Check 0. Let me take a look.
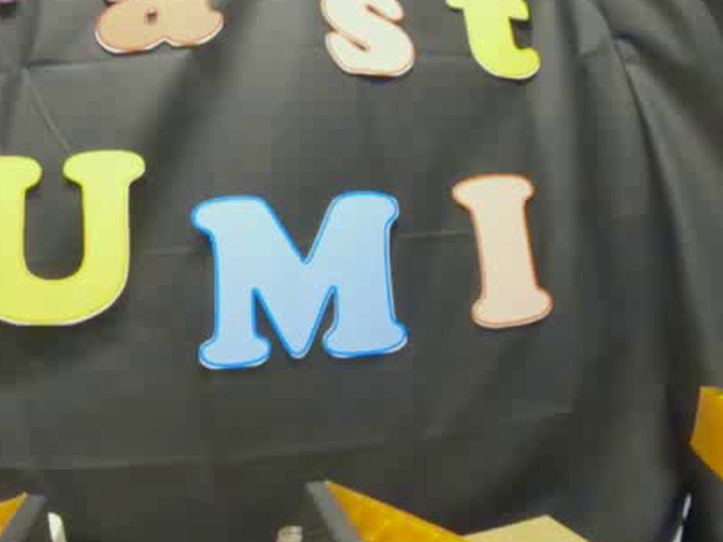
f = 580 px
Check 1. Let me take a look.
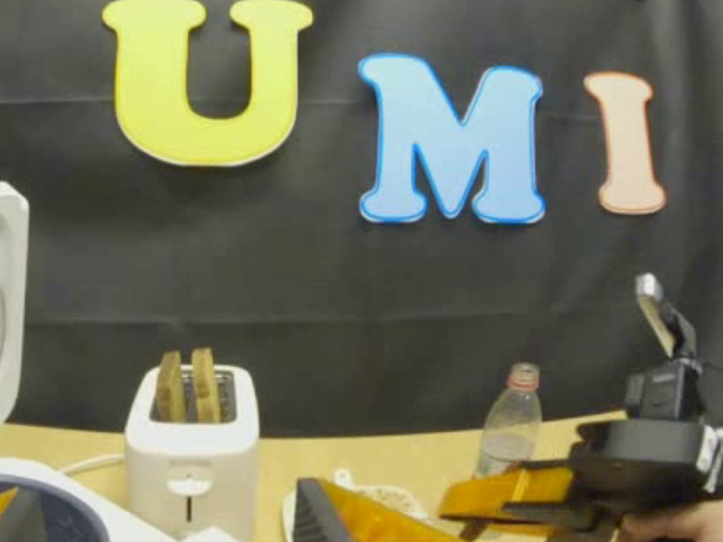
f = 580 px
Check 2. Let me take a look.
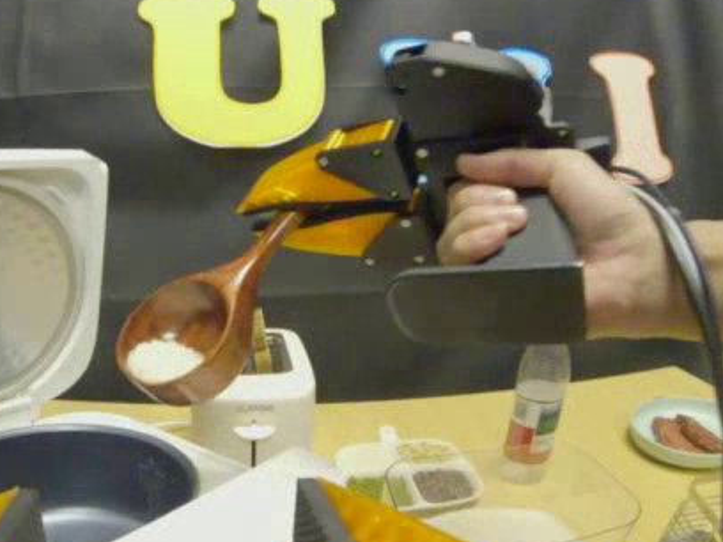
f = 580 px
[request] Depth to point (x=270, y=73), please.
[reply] Around 93.1cm
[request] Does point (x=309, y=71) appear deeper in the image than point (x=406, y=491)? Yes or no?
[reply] Yes
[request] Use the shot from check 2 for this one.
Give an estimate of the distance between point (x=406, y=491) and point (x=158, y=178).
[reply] Around 67.8cm
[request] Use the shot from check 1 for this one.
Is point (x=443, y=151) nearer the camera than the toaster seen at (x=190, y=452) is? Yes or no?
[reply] No
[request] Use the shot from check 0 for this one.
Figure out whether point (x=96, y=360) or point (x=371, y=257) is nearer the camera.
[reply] Point (x=96, y=360)
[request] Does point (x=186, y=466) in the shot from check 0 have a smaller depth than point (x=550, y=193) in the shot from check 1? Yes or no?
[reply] Yes
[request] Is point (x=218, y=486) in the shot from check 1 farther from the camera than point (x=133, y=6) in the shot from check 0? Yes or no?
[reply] No
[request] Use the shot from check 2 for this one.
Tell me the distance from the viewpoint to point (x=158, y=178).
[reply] Around 89.6cm
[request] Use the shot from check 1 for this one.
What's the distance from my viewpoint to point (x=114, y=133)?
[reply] Around 80.8cm
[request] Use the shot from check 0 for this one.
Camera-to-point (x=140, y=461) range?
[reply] Around 85.1cm
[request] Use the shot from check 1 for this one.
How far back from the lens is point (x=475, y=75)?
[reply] Around 96.4cm
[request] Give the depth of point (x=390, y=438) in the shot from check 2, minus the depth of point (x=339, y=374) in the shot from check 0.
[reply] -16.2cm
